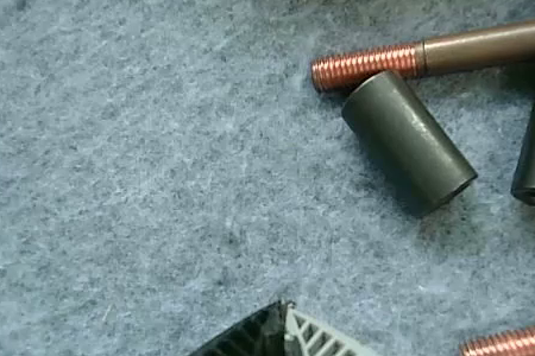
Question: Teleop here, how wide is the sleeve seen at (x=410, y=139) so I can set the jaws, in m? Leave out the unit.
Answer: 0.017

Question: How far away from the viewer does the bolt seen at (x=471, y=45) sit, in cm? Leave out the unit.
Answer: 13.4

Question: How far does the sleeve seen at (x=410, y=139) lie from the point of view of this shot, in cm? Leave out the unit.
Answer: 12.7

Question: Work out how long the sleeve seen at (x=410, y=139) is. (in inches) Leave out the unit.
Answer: 1.4

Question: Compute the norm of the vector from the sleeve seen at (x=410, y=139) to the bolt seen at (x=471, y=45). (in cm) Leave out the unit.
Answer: 3.0

